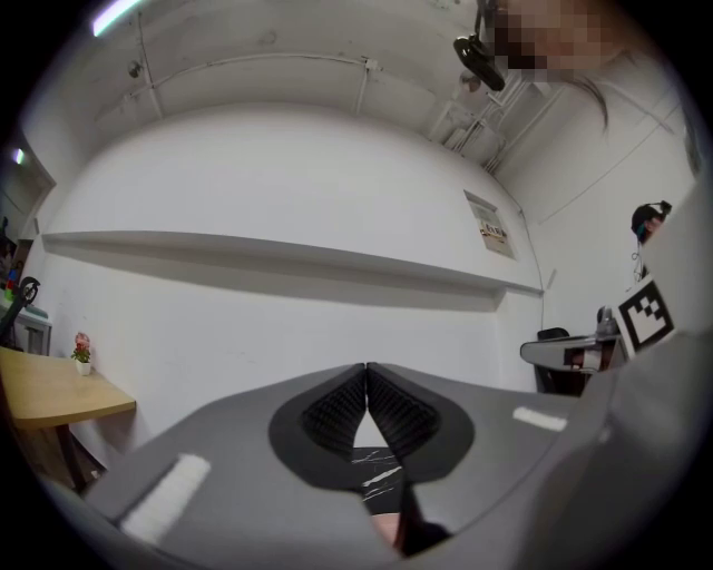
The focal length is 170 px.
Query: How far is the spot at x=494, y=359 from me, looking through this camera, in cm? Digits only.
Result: 78.3
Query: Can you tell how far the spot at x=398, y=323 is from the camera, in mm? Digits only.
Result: 721
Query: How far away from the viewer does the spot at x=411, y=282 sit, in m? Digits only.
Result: 0.820
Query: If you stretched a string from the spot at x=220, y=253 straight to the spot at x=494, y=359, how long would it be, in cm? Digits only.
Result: 155.2
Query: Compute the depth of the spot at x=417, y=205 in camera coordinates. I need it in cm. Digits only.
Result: 80.1
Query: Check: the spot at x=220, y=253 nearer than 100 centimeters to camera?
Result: yes
